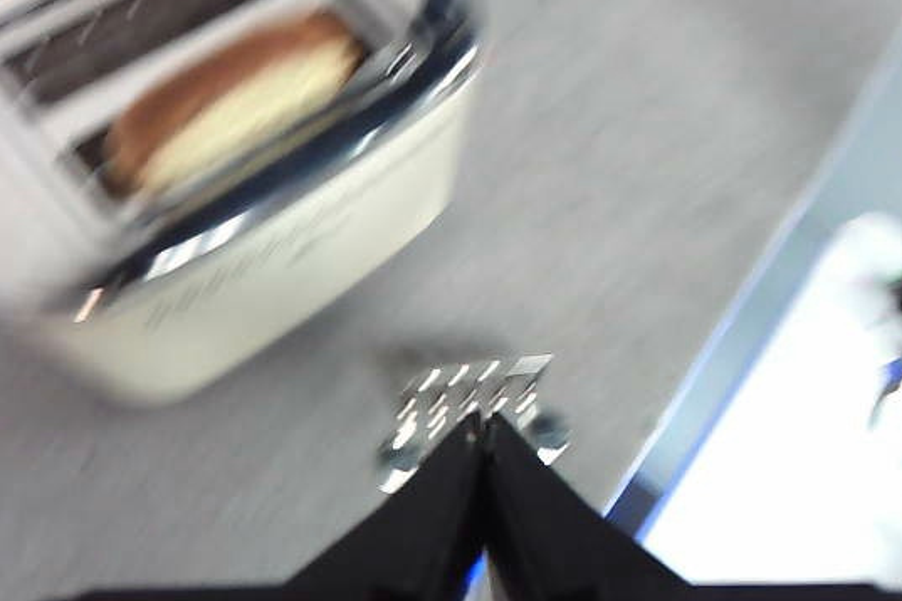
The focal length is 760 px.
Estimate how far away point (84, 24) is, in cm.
33.4
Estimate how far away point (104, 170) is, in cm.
29.9
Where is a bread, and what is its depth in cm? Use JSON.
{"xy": [274, 76], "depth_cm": 32.0}
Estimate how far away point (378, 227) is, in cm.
42.0
